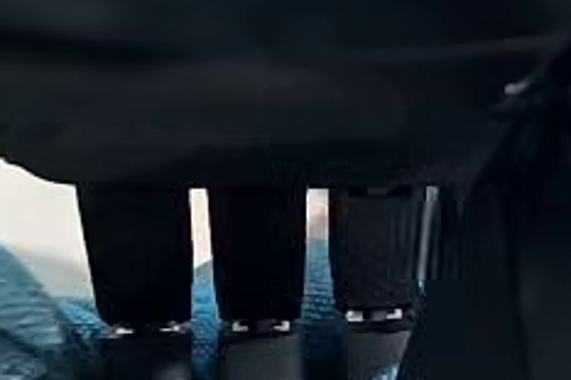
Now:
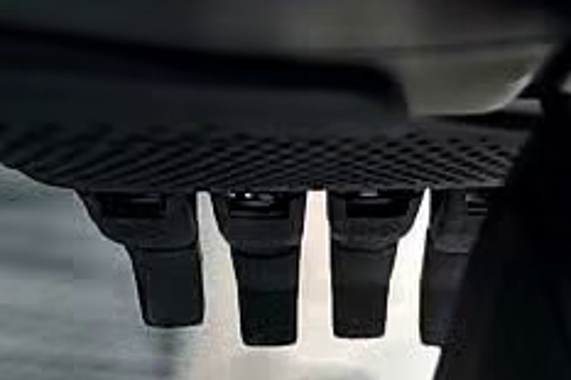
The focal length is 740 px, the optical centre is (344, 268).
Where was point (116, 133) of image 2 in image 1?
on the gripper
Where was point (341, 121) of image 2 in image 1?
on the gripper
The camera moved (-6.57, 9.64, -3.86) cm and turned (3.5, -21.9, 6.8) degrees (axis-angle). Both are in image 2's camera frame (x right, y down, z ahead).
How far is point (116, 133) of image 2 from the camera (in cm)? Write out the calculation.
In image 1: it moves with the camera, so can't triangulate
Depth by eye ≈ 6.8 cm
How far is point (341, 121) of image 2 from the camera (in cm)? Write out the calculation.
In image 1: it moves with the camera, so can't triangulate
Depth by eye ≈ 6.6 cm
